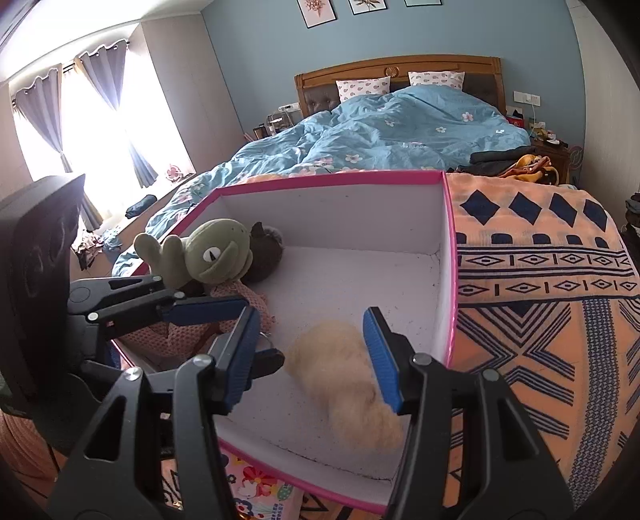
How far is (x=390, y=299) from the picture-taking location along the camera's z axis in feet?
0.754

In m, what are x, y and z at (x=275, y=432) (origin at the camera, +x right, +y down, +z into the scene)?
(-0.029, 0.150, 0.162)

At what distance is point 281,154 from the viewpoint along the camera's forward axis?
3.639ft

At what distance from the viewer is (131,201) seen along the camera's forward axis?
76.65 inches

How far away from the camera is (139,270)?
0.226m

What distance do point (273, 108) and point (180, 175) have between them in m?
1.201

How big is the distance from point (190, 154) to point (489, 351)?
263.8 cm

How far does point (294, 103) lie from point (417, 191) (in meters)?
2.399

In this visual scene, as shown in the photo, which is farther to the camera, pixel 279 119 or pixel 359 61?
pixel 279 119

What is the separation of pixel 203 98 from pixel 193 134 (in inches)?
17.42

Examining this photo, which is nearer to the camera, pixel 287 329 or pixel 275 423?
pixel 275 423

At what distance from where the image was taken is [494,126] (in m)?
0.847

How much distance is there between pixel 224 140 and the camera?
2.464m

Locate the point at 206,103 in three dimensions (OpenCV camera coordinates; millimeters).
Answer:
(-1124, -1593, 2139)

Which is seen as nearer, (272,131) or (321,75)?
(321,75)

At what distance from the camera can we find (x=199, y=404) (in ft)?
0.197

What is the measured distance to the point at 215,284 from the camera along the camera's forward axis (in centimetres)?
22.5

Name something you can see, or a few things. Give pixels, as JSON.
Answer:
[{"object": "fluffy cream plush toy", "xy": [340, 372]}]
